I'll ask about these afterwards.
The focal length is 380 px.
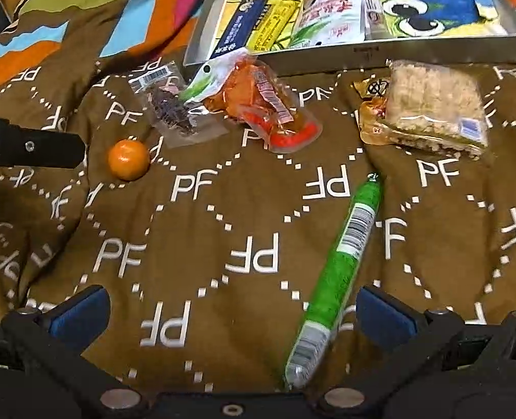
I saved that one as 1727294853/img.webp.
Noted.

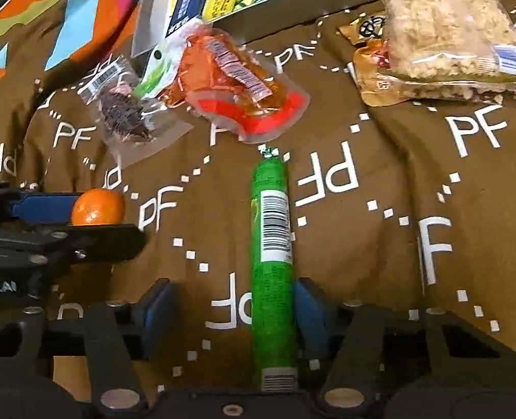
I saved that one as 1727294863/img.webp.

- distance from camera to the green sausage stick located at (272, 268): 150 mm.
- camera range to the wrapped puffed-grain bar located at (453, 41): 155 mm.
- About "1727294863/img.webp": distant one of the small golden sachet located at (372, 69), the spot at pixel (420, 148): The small golden sachet located at (372, 69).
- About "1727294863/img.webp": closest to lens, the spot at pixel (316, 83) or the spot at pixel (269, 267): The spot at pixel (269, 267).
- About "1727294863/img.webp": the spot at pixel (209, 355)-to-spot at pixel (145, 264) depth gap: 31 mm.
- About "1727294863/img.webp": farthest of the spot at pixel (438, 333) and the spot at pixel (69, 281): The spot at pixel (69, 281).
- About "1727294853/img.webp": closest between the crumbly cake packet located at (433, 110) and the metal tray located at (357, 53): The crumbly cake packet.
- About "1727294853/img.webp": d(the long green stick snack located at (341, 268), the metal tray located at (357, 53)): 214 mm.
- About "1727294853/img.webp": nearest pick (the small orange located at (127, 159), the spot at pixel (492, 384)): The spot at pixel (492, 384).
